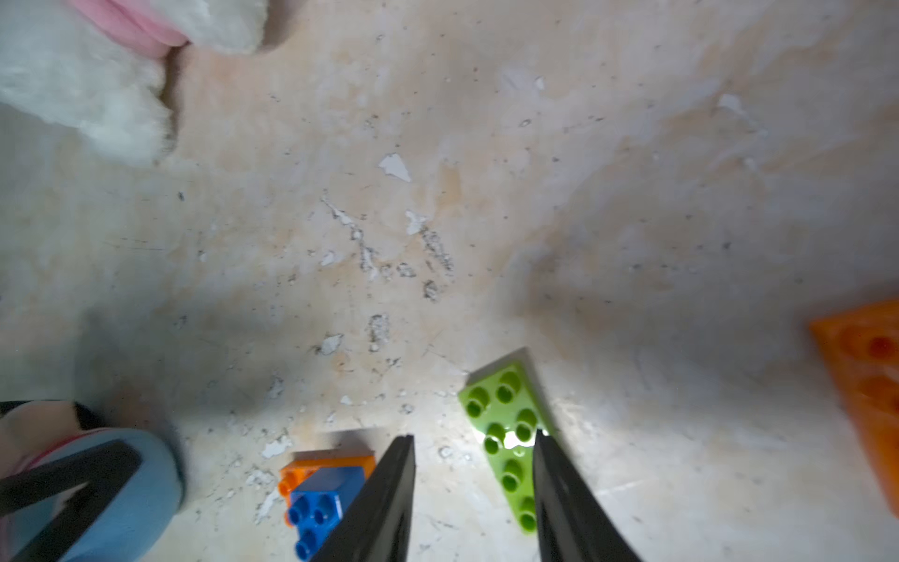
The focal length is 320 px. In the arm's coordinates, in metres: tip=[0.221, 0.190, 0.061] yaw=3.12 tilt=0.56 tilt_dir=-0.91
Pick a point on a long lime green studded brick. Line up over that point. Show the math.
Long lime green studded brick: at (504, 412)
Going straight down, the gripper lands at: (501, 396)
Offset right in the picture ~ 0.001 m
Offset up in the picture ~ -0.007 m
Picture right, in the arm's axes = (cos(yaw), sin(yaw)) = (cos(3.12), sin(3.12)) = (-1.000, 0.022)
Picture up, in the arm's axes = (-sin(yaw), cos(yaw)) = (-0.022, -1.000)
Move = offset right * picture right + offset up * picture up = 0.001 * (-1.000, 0.022) + (-0.007) * (-0.022, -1.000) = (-0.001, 0.007) m
Target = tip + move = (0.221, 0.190) + (-0.001, 0.007) = (0.220, 0.197) m
Length of the move = sqrt((-0.001)**2 + 0.007**2) = 0.007 m
Already lined up (within 0.02 m)? 0.007 < 0.02, so yes
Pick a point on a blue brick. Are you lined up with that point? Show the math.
Blue brick: at (323, 498)
Going straight down, the gripper lands at: (501, 396)
Offset right in the picture ~ -0.078 m
Offset up in the picture ~ -0.049 m
Picture right, in the arm's axes = (cos(yaw), sin(yaw)) = (cos(3.12), sin(3.12)) = (-1.000, 0.022)
Picture up, in the arm's axes = (-sin(yaw), cos(yaw)) = (-0.022, -1.000)
Move = offset right * picture right + offset up * picture up = -0.078 * (-1.000, 0.022) + (-0.049) * (-0.022, -1.000) = (0.079, 0.047) m
Target = tip + move = (0.221, 0.190) + (0.079, 0.047) = (0.300, 0.237) m
Length of the move = sqrt(0.079**2 + 0.047**2) = 0.092 m
Lined up (within 0.02 m)? 0.092 >= 0.02, so no
